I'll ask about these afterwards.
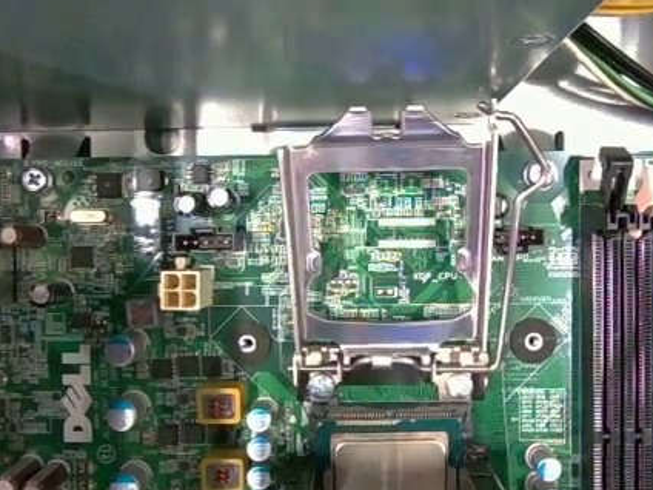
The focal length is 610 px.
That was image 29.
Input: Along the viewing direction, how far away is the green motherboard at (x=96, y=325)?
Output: The green motherboard at (x=96, y=325) sits about 0.165 meters away.
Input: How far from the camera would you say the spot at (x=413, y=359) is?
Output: Looks like 0.153 meters.
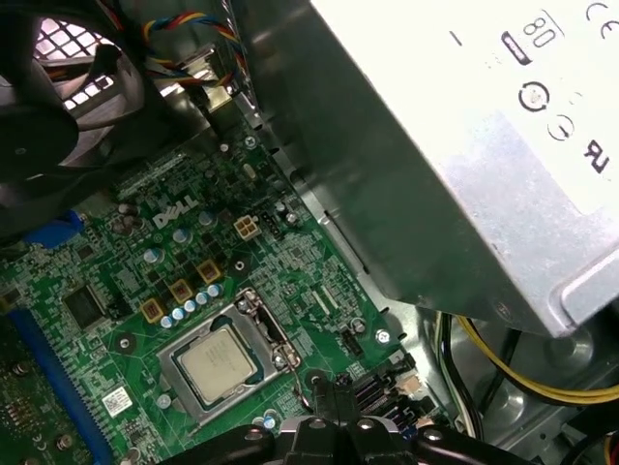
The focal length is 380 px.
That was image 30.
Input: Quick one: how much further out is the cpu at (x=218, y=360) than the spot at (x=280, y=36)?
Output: Estimated 0.092 meters.
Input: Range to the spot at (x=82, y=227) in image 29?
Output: The spot at (x=82, y=227) in image 29 sits about 0.165 meters away.
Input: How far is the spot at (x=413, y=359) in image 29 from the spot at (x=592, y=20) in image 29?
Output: 0.105 meters
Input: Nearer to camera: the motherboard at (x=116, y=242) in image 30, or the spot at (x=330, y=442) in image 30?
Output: The nearer one is the spot at (x=330, y=442) in image 30.
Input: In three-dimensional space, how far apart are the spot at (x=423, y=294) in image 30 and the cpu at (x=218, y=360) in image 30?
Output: 0.117 meters or so.
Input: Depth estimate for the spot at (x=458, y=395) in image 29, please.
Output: It's 0.157 meters away.
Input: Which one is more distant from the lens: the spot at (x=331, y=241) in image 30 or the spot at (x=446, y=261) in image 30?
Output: Probably the spot at (x=331, y=241) in image 30.
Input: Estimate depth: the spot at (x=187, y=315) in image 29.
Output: The depth is 0.163 meters.
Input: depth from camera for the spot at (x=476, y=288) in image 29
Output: I'd say 0.144 meters.
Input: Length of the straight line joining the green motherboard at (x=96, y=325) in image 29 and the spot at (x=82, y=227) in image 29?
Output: roughly 0.027 meters
